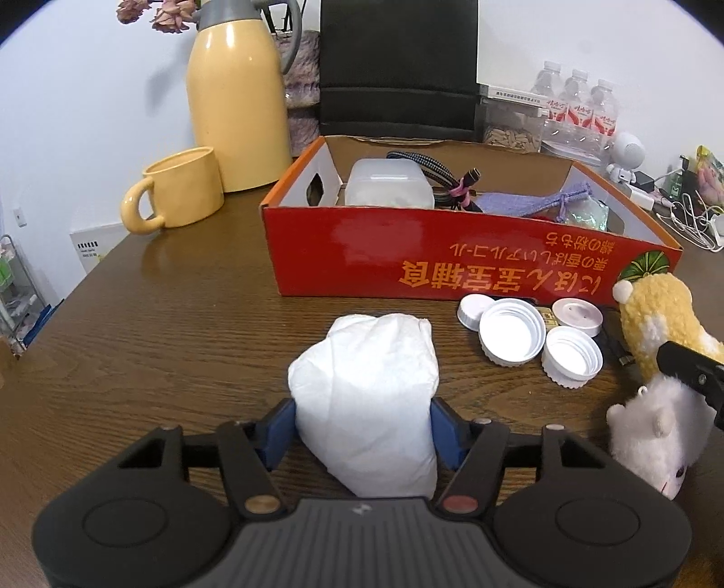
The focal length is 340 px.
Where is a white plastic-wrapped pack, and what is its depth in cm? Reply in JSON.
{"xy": [363, 386], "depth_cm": 13.7}
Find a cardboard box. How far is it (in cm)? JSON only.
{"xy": [328, 248], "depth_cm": 20.8}
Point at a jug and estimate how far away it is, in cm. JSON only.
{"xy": [235, 82], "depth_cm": 31.8}
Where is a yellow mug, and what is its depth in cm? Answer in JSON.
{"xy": [182, 184], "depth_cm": 31.9}
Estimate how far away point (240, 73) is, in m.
0.313
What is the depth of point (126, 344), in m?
0.209
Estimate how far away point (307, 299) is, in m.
0.239
